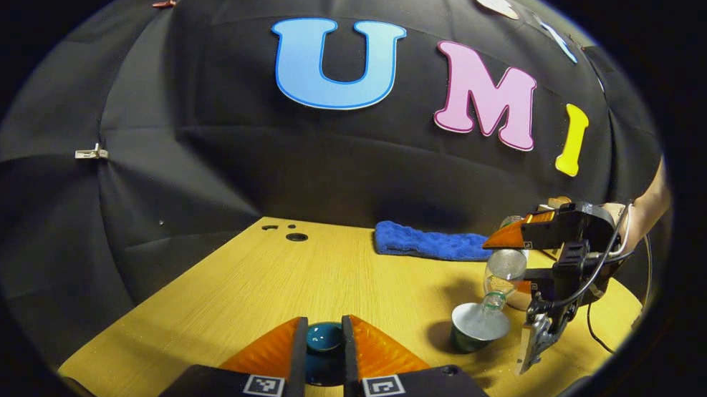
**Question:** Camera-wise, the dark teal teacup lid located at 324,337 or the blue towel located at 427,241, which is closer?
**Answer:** The dark teal teacup lid.

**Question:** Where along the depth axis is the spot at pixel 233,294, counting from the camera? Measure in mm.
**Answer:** Maybe 266 mm.

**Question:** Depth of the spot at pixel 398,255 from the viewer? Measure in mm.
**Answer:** Looks like 512 mm.

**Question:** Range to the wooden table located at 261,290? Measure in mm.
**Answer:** Around 294 mm.

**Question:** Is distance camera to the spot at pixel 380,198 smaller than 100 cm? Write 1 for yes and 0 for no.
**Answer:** 1

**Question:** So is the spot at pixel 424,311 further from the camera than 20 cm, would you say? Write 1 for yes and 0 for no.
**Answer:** 1

